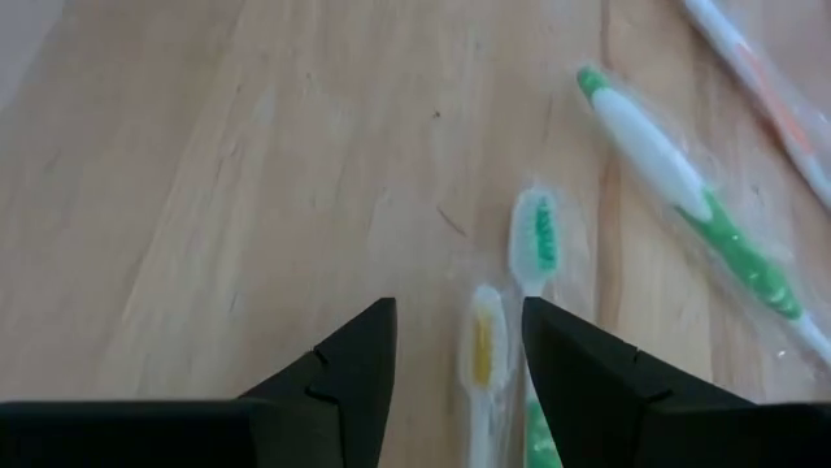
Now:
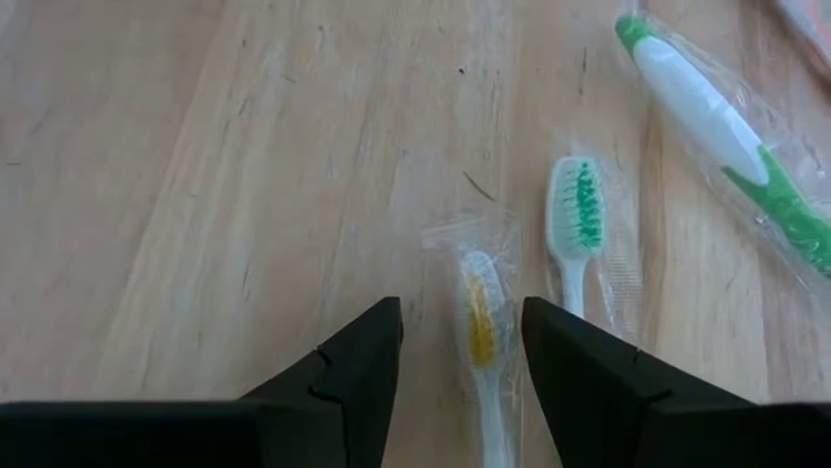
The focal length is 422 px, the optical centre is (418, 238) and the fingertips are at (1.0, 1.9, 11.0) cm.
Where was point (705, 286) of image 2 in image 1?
[658, 310]
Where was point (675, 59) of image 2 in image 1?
[629, 109]
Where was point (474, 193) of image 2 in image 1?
[445, 225]
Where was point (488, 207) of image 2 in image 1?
[458, 237]
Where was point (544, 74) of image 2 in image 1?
[513, 118]
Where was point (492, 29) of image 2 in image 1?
[466, 76]
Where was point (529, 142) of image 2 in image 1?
[497, 179]
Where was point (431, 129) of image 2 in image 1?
[408, 168]
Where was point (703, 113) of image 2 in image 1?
[653, 157]
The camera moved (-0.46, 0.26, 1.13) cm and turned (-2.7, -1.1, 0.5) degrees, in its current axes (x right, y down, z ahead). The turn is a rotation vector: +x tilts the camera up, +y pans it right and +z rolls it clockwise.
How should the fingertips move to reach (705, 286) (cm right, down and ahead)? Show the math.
Same point in image 1: (658, 310)
Lens distortion: small
With the camera's turn undone = (658, 310) rotated by (2.7, 1.1, -0.5) degrees = (668, 288)
Parallax in x = 668 - 705 = -37 px
Pixels from centre = 668 - 418 = 250 px
Depth = (focal length * move right - pixels from centre * move ahead) / parallax = (422 * (-0.46) - 250 * 1.13) / (-37) = (-194.12 - 282.5) / (-37) = -476.62 / (-37) = 12.9 cm
Right of the camera = (x - centre x) * depth / focal length = (705 - 418) * 12.9 / 422 = 8.8 cm
Down from the camera = (y - centre y) * depth / focal length = (286 - 238) * 12.9 / 422 = 1.5 cm
From the fingertips = (right, down, depth) - fingertips = (8.8, 1.5, 12.9) - (1.0, 1.9, 11.0) = (7.8, -0.4, 1.9) cm
Between the fingers? no
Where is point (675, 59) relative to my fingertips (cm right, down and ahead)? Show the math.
Same point in image 1: (629, 109)
Lens distortion: small
With the camera's turn undone = (629, 109) rotated by (2.7, 1.1, -0.5) degrees = (641, 84)
Parallax in x = 641 - 675 = -34 px
Pixels from centre = 641 - 418 = 223 px
Depth = (focal length * move right - pixels from centre * move ahead) / parallax = (422 * (-0.46) - 223 * 1.13) / (-34) = (-194.12 - 251.99) / (-34) = -446.11 / (-34) = 13.1 cm
Right of the camera = (x - centre x) * depth / focal length = (675 - 418) * 13.1 / 422 = 8.0 cm
Down from the camera = (y - centre y) * depth / focal length = (59 - 238) * 13.1 / 422 = -5.6 cm
From the fingertips = (right, down, depth) - fingertips = (8.0, -5.6, 13.1) - (1.0, 1.9, 11.0) = (7.0, -7.5, 2.1) cm
Between the fingers? no
